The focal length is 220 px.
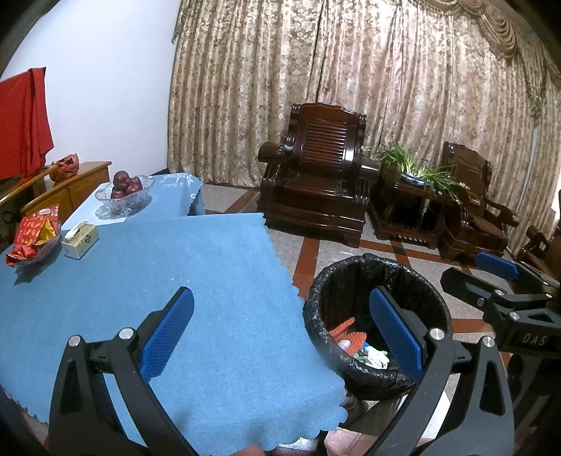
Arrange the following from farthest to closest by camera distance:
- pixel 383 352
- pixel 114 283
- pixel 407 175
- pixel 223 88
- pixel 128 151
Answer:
pixel 223 88, pixel 128 151, pixel 407 175, pixel 383 352, pixel 114 283

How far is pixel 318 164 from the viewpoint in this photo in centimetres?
186.7

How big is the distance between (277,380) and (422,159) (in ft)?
7.403

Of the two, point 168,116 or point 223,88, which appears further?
point 168,116

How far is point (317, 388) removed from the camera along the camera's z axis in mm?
265

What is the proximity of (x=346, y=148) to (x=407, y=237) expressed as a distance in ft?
3.125

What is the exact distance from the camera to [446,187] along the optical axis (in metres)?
1.411

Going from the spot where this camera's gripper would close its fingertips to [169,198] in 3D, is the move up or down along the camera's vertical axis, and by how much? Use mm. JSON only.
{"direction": "up", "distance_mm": 168}

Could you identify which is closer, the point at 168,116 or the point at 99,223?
the point at 99,223

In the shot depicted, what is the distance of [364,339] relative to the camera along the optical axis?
494mm

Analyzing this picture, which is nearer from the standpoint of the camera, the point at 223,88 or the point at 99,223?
the point at 99,223

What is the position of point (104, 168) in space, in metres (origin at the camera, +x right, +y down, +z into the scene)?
(-1.294, -0.445, 1.125)

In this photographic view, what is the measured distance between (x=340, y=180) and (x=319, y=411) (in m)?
1.784

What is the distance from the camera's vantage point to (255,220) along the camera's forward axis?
683mm

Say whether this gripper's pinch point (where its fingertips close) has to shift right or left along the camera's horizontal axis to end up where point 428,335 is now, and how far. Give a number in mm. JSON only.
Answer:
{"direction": "right", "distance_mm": 58}

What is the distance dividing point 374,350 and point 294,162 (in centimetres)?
170.5

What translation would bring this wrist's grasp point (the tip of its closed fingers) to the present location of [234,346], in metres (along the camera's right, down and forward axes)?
(-0.080, 0.162, 0.193)

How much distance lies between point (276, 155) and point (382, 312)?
4.663ft

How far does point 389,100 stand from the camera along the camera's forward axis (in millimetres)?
1622

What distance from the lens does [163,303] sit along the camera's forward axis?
14.75 inches

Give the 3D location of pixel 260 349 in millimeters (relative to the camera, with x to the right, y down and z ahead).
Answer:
(-36, 201, 324)

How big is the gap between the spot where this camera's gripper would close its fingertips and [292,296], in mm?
325

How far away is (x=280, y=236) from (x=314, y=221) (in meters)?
0.267

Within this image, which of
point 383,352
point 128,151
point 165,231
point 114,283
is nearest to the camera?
point 114,283

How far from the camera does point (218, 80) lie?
1.886 metres

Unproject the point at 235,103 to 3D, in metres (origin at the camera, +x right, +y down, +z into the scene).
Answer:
(-0.509, -1.367, 2.007)

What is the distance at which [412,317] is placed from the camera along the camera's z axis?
7.8 centimetres
